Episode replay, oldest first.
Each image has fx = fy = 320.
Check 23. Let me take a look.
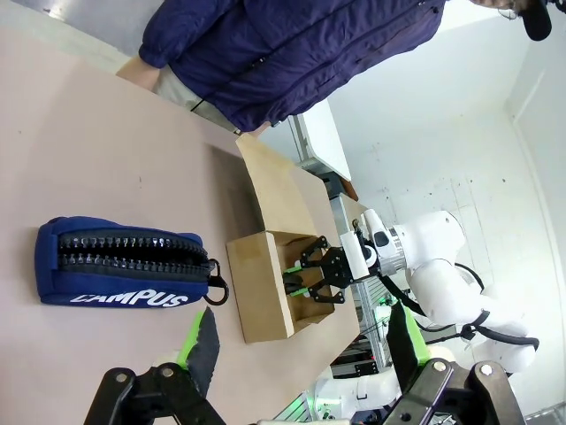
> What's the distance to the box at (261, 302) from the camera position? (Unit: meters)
0.522 m.
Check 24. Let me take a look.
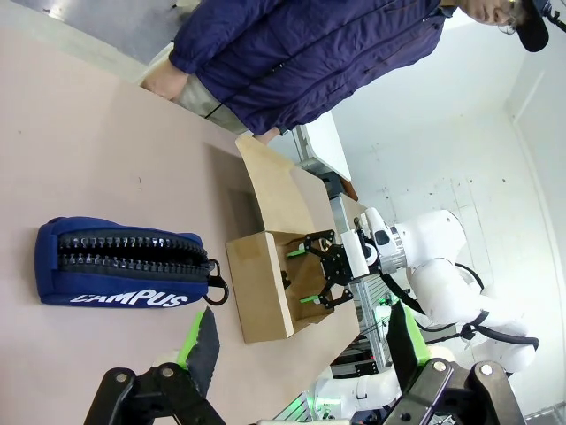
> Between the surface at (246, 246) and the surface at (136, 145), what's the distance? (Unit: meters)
0.246 m.
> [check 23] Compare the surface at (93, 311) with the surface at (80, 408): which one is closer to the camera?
The surface at (80, 408).
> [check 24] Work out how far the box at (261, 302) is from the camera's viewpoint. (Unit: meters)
0.523 m.
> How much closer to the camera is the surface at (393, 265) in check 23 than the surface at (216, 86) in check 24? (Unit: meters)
0.092 m.
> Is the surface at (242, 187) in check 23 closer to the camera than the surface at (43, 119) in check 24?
No.
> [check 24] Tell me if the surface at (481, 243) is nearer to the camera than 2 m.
No.
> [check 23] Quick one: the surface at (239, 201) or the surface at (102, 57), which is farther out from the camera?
The surface at (102, 57).
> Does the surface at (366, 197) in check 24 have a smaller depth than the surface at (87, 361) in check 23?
No.
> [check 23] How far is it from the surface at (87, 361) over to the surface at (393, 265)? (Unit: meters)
0.502 m.
